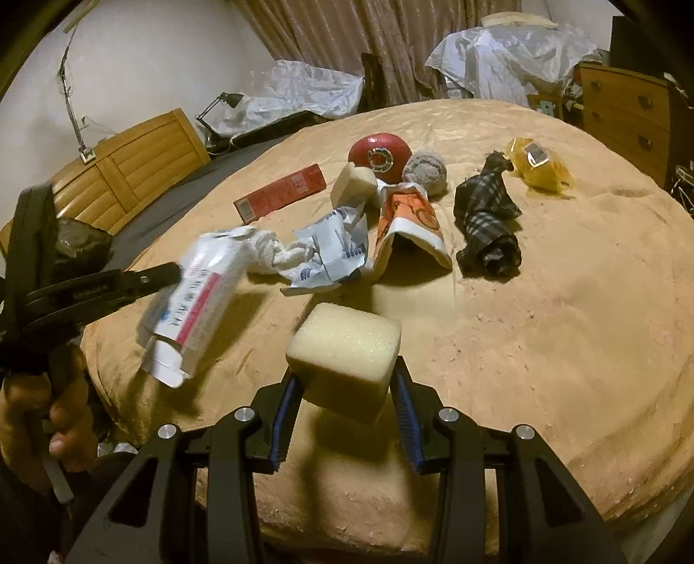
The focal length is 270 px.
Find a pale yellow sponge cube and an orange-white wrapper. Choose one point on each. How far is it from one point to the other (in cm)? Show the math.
Pale yellow sponge cube: at (345, 347), depth ≈ 9.6 cm
Orange-white wrapper: at (410, 221), depth ≈ 18.8 cm
Offset in the image plane ≈ 8.7 cm
Depth offset = 18.8 - 9.6 = 9.2 cm
Distance = √(offset in the image plane² + depth offset²) = √(8.7² + 9.2²) = 12.7 cm
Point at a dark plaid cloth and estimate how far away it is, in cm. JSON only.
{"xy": [486, 217], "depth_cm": 17.6}
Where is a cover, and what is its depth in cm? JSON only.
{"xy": [542, 326], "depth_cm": 12.9}
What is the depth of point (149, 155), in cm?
112.8
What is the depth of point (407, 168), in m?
0.266
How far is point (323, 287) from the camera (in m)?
0.169
